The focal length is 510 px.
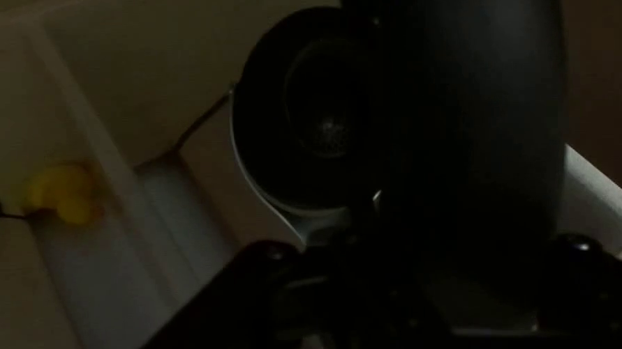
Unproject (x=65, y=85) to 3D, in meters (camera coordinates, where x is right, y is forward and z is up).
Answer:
(-0.208, 0.450, 0.077)

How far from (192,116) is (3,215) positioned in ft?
0.806

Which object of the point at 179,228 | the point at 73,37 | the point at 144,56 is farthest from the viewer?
the point at 179,228

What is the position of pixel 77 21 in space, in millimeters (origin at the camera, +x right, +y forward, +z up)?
(-226, 512, 150)

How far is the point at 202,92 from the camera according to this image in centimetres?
67.5

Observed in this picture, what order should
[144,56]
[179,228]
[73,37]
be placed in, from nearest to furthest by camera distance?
[73,37]
[144,56]
[179,228]

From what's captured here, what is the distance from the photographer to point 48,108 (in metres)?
0.560

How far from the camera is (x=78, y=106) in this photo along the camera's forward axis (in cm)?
43.8

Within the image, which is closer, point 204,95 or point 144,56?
point 144,56

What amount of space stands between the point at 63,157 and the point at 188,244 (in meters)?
0.178

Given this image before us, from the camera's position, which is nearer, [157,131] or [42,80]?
[42,80]

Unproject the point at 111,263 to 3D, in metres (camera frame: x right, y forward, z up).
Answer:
(-0.235, 0.628, -0.105)

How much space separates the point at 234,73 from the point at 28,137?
248 mm

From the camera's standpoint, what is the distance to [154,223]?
37.9 cm

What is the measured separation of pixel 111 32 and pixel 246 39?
0.169m

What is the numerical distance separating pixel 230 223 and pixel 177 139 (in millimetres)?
138

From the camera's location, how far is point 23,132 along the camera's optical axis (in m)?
0.563

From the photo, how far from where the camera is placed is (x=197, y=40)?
610 mm

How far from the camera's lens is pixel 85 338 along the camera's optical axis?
1.922 feet

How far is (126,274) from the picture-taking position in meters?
0.623

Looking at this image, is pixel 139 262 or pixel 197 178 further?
pixel 197 178

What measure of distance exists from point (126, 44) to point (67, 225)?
23.6cm

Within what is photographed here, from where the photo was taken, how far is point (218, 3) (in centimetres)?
58.9
